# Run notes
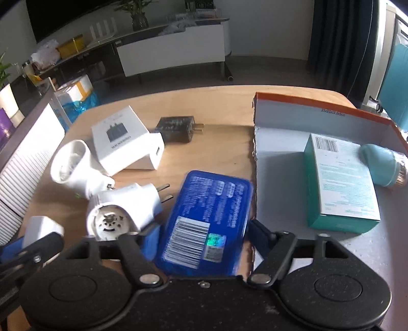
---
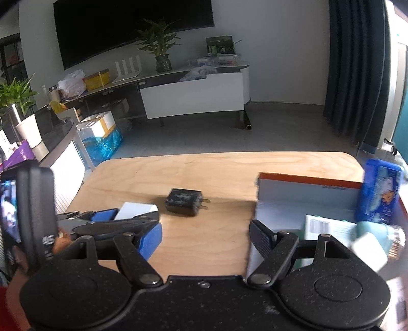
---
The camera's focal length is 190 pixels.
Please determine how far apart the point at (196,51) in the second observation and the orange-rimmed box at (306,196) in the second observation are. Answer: 1.344 m.
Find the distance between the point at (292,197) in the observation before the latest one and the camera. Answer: 0.168 m.
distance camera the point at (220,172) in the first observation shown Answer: 0.198 m.
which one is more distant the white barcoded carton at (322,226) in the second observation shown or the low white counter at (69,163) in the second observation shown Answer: The low white counter.
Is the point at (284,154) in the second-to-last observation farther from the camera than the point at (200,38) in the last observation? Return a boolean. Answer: False
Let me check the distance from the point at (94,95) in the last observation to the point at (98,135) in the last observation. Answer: 0.402 m.
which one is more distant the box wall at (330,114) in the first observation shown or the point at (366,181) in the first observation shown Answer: The box wall at (330,114) in the first observation shown.
